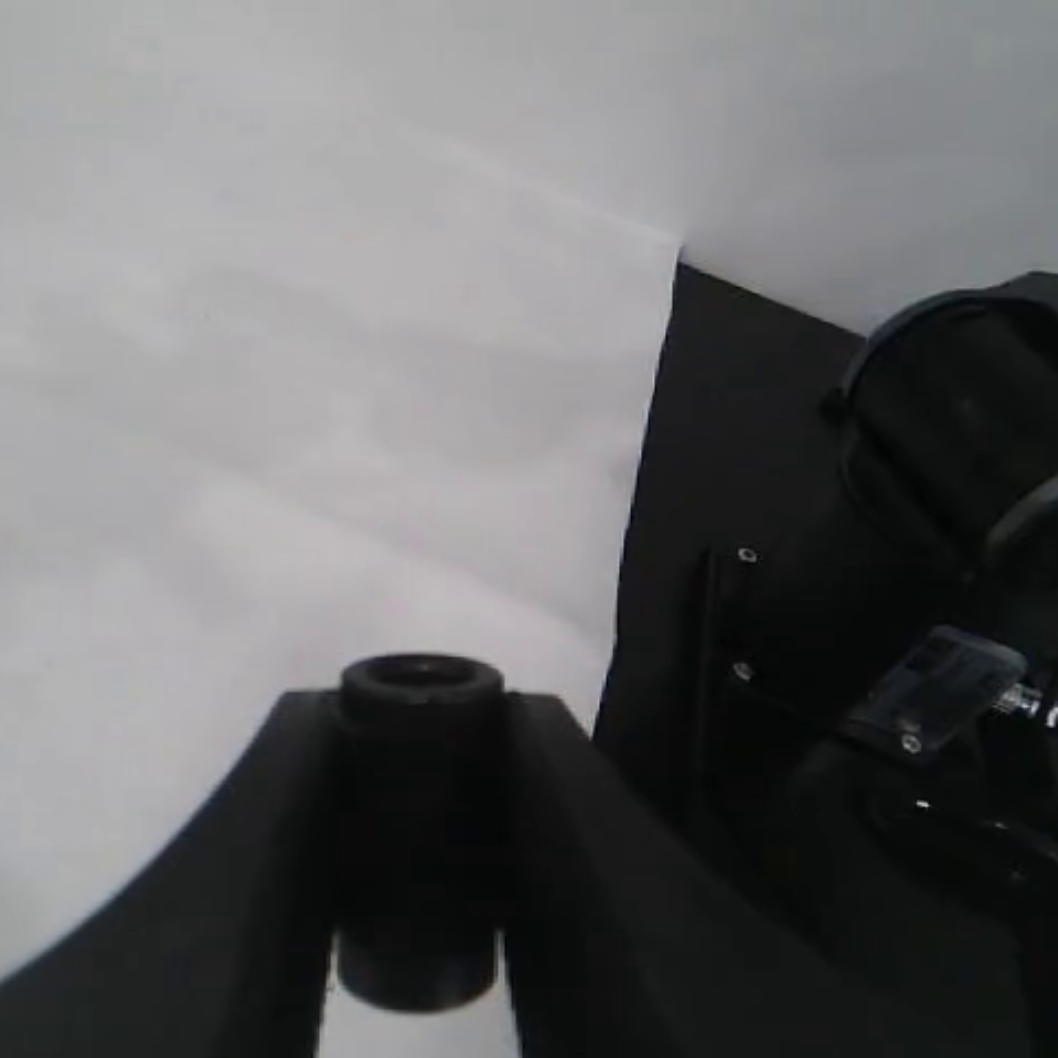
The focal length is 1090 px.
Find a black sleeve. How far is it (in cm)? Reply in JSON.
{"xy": [415, 838], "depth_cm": 10.3}
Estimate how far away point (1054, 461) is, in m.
0.333
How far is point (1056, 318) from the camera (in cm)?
34.7
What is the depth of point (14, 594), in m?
0.386
